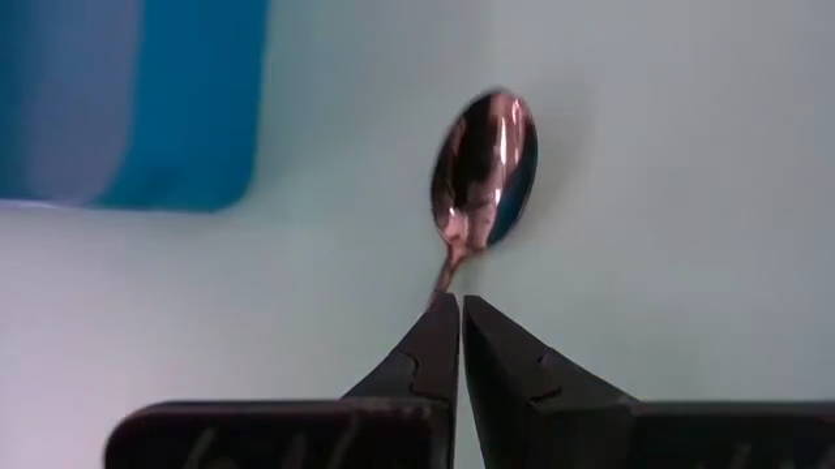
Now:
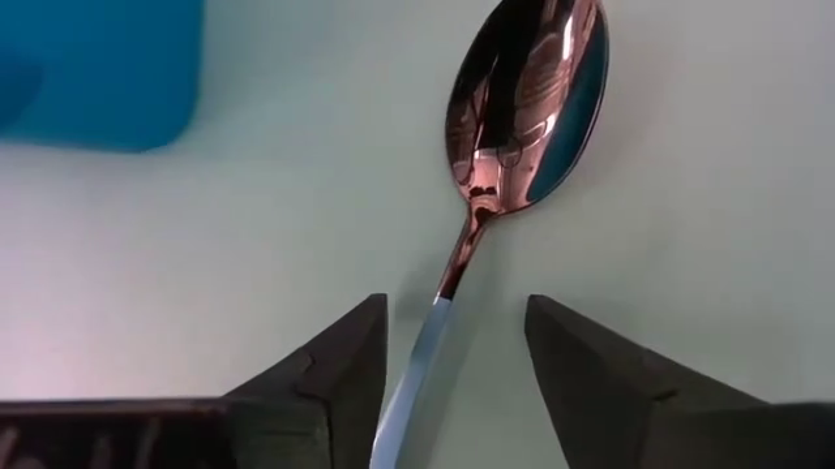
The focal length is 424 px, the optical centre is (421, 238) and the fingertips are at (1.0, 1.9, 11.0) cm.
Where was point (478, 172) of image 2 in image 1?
[451, 225]
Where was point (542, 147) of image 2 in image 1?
[494, 209]
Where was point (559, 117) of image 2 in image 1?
[504, 190]
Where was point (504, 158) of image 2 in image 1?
[466, 215]
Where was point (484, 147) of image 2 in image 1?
[455, 210]
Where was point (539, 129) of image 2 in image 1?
[490, 197]
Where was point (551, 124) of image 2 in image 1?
[498, 194]
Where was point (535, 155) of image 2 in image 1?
[490, 213]
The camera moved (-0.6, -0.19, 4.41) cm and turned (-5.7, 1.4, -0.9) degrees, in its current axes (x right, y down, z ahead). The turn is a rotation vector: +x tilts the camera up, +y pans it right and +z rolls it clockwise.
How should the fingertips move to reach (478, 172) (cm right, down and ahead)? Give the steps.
In image 1: (451, 225)
Lens distortion: small
Corrected for the turn = (451, 225) rotated by (5.7, -1.4, 0.9) degrees = (441, 183)
Disparity in x = 441 - 478 = -37 px
Pixels from centre = 441 - 421 = 20 px
Depth = (focal length · move right - pixels from centre · move ahead) / disparity = (424 · (-0.6) - 20 · 4.41) / (-37) = (-254.4 - 88.2) / (-37) = -342.6 / (-37) = 9.3 cm
Right of the camera = (x - centre x) · depth / focal length = (478 - 421) · 9.3 / 424 = 1.3 cm
Down from the camera = (y - centre y) · depth / focal length = (172 - 238) · 9.3 / 424 = -1.4 cm
Offset = (right, down, depth) - fingertips = (1.3, -1.4, 9.3) - (1.0, 1.9, 11.0) = (0.3, -3.3, -1.7) cm
Between the fingers? no
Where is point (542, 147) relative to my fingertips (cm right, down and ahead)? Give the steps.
In image 1: (494, 209)
Lens distortion: small
Corrected for the turn = (494, 209) rotated by (5.7, -1.4, 0.9) degrees = (485, 167)
Disparity in x = 485 - 542 = -57 px
Pixels from centre = 485 - 421 = 64 px
Depth = (focal length · move right - pixels from centre · move ahead) / disparity = (424 · (-0.6) - 64 · 4.41) / (-57) = (-254.4 - 282.24) / (-57) = -536.64 / (-57) = 9.4 cm
Right of the camera = (x - centre x) · depth / focal length = (542 - 421) · 9.4 / 424 = 2.7 cm
Down from the camera = (y - centre y) · depth / focal length = (147 - 238) · 9.4 / 424 = -2.0 cm
Offset = (right, down, depth) - fingertips = (2.7, -2.0, 9.4) - (1.0, 1.9, 11.0) = (1.7, -3.9, -1.6) cm
Between the fingers? no
